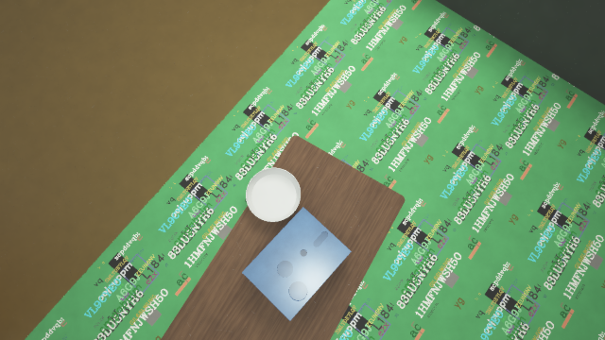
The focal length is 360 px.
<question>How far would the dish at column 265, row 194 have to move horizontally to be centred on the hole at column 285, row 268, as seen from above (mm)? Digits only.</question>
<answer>159</answer>
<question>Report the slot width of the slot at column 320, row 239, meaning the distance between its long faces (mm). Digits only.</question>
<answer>14</answer>
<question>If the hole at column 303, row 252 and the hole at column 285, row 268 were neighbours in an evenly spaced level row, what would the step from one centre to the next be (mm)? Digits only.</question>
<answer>49</answer>
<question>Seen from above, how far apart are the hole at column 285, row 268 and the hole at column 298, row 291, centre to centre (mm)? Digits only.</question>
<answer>50</answer>
